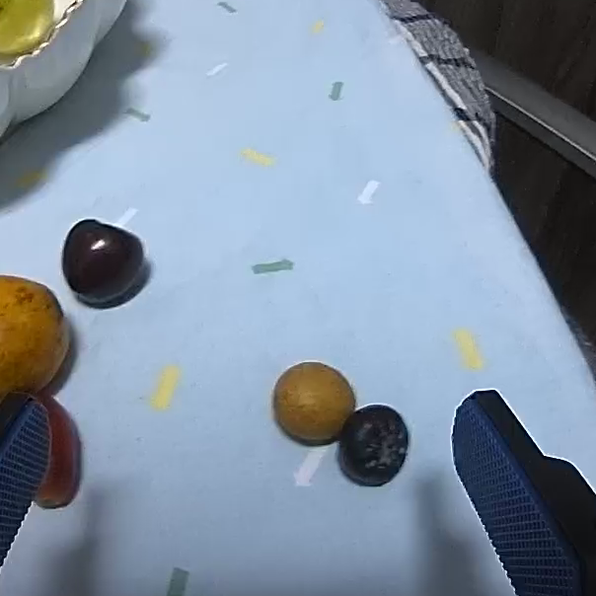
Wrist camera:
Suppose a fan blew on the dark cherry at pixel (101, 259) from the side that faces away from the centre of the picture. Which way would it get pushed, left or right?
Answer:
right
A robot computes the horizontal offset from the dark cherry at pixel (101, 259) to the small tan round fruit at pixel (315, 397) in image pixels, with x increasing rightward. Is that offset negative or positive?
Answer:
positive
